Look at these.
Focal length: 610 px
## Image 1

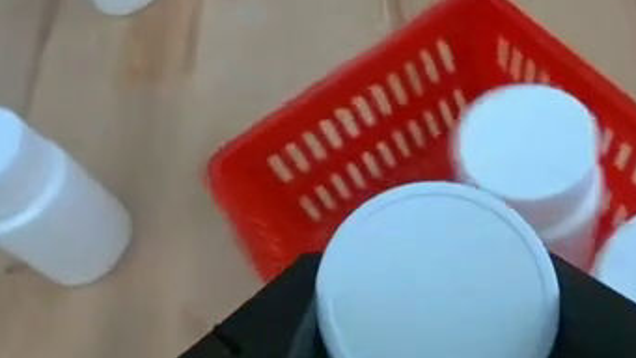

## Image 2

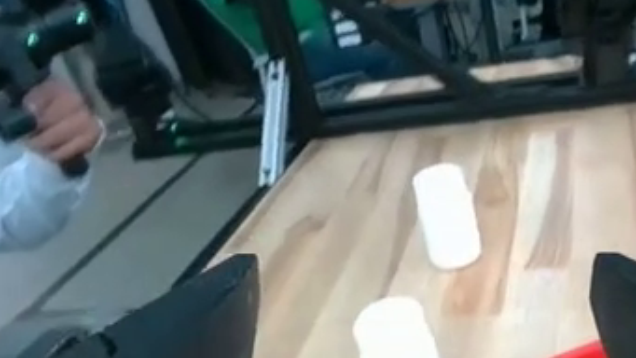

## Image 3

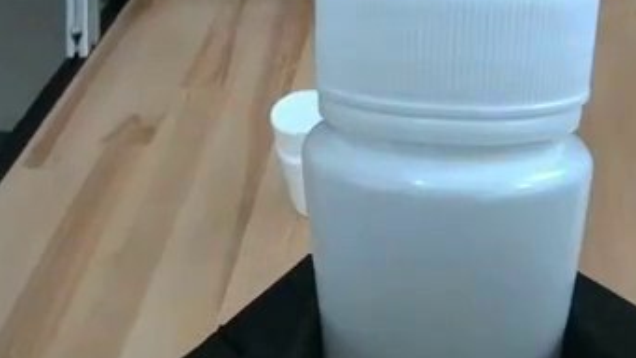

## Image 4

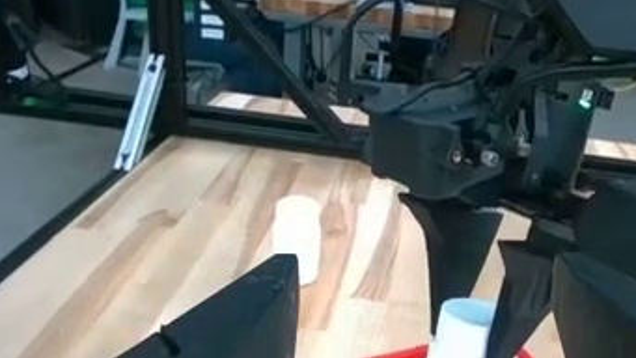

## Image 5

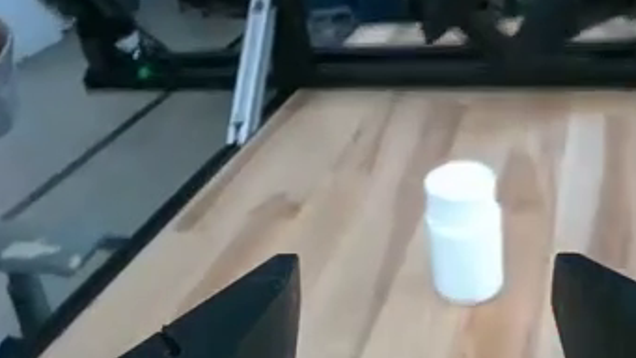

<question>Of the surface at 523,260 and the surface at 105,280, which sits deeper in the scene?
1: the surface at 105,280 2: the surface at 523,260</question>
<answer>1</answer>
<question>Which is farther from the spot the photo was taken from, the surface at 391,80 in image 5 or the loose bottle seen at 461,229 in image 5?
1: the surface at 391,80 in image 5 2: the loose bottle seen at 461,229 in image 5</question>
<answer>1</answer>
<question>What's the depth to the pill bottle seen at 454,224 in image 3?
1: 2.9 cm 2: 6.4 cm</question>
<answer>2</answer>
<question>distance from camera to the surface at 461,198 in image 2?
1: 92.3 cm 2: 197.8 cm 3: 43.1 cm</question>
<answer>3</answer>
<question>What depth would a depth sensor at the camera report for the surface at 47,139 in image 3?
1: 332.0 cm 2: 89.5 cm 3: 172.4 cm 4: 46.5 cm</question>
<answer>4</answer>
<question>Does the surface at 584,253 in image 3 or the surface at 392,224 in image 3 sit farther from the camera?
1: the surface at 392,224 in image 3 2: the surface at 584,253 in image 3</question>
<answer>2</answer>
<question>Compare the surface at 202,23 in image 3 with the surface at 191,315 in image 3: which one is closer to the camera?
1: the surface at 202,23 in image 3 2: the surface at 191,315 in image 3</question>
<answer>2</answer>
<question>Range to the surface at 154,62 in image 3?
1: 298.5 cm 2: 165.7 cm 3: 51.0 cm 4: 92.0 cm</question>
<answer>3</answer>
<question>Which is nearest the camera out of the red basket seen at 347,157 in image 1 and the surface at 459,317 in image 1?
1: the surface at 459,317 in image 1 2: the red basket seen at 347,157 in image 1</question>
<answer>1</answer>
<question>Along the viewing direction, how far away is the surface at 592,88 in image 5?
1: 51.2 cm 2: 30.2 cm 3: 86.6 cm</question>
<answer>1</answer>
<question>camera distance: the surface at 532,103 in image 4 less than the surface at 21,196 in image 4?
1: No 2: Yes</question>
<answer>2</answer>
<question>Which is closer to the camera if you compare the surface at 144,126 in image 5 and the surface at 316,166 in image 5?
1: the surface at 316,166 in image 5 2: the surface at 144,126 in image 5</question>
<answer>1</answer>
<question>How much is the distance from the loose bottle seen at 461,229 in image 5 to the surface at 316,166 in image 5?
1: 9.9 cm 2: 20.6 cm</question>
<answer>2</answer>
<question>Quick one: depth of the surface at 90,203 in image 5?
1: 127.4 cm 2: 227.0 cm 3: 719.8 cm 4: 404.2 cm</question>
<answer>2</answer>
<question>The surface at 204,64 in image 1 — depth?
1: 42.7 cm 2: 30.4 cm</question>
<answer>2</answer>
